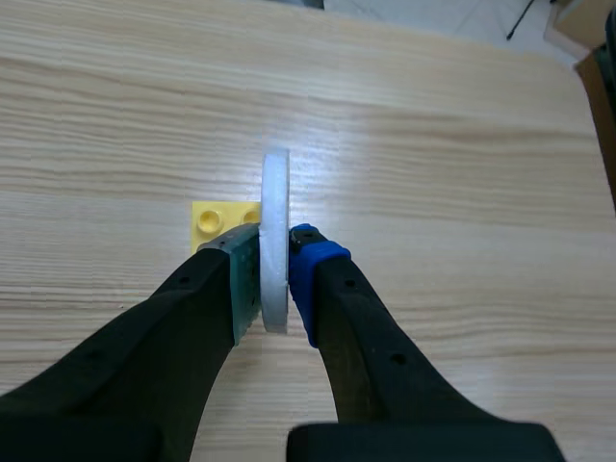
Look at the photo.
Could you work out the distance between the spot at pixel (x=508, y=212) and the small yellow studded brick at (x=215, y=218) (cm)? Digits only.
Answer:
20.0
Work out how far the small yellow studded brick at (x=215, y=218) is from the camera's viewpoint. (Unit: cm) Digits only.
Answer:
21.6
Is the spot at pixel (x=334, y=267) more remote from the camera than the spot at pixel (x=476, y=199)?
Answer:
No.
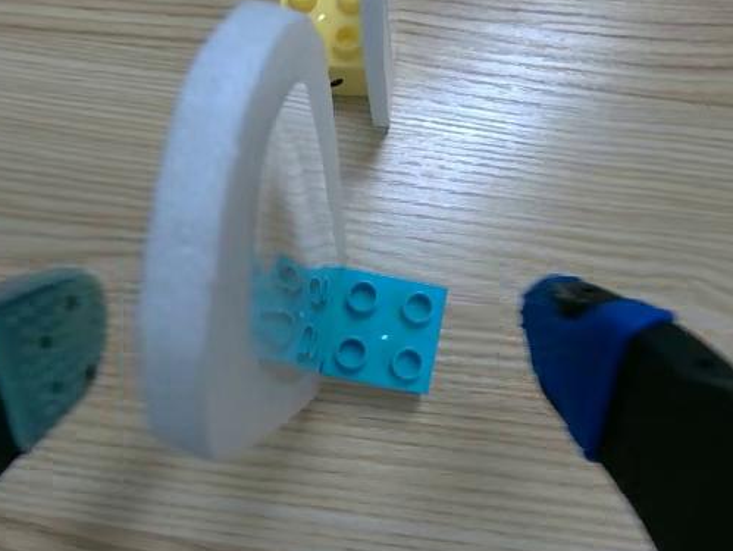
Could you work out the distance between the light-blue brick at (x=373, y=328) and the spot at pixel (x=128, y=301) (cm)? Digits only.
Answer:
8.7
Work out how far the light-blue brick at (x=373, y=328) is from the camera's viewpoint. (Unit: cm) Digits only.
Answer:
16.7
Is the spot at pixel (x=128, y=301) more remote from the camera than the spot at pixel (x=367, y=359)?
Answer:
Yes.
